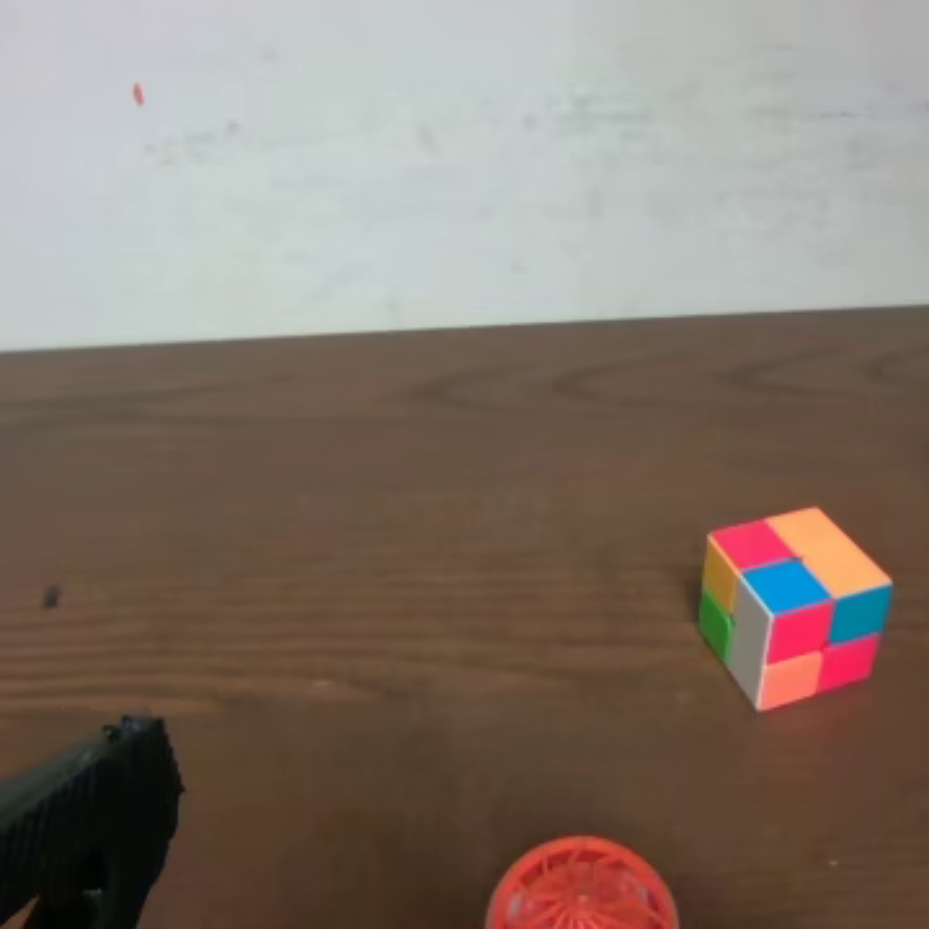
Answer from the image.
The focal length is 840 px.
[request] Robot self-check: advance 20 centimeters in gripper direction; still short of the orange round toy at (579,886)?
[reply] no
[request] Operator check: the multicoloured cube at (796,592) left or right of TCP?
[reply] I'd say right.
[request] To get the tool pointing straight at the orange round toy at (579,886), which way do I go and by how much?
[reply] Slide 0.6 centimeters right and 13.2 centimeters down.
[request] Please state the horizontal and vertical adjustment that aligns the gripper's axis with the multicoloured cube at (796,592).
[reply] Move the gripper 8.3 centimeters right and 9.5 centimeters down.
